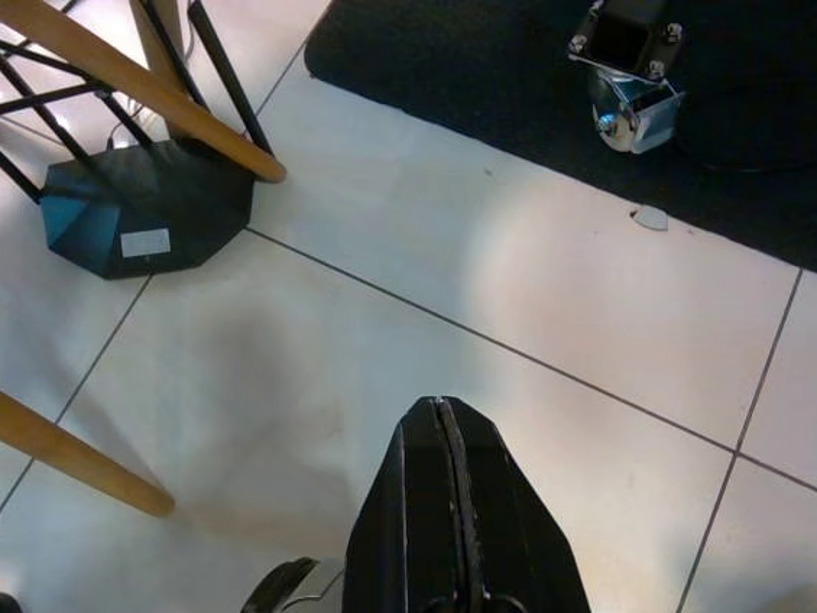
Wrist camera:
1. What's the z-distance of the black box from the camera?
Approximately 65 cm.
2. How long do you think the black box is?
Around 25 cm, longest side.
